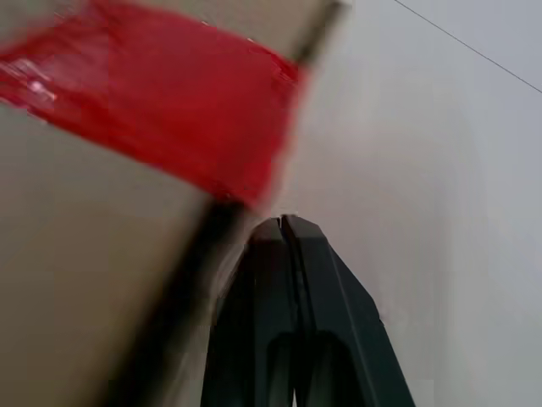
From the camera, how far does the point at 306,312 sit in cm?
6.1

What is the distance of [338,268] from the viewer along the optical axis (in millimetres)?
70

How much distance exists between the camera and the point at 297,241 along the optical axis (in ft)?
0.244

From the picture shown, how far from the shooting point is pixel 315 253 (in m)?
0.072

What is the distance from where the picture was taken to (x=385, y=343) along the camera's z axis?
0.060 meters

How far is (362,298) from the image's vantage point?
0.065 m

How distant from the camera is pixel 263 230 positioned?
0.082 metres

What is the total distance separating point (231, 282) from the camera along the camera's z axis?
0.071m
